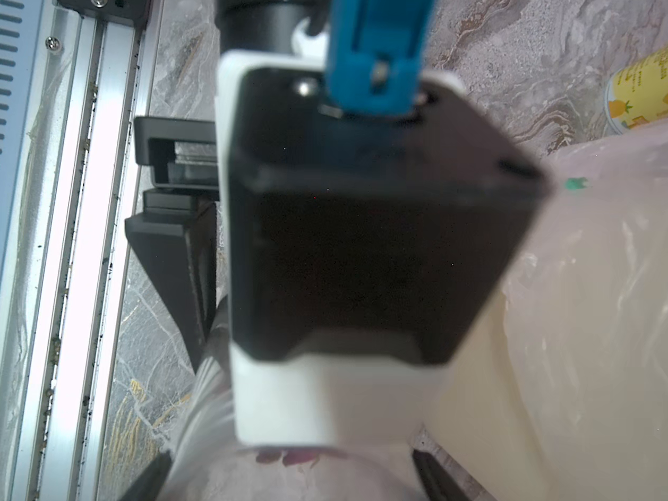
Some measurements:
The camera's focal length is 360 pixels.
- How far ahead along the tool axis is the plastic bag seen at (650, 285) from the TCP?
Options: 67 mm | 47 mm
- 47 mm
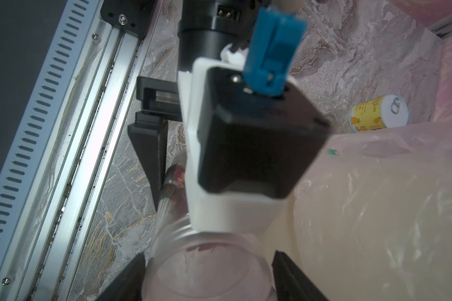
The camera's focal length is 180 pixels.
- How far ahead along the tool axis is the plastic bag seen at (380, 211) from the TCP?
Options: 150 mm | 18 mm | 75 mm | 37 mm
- 37 mm
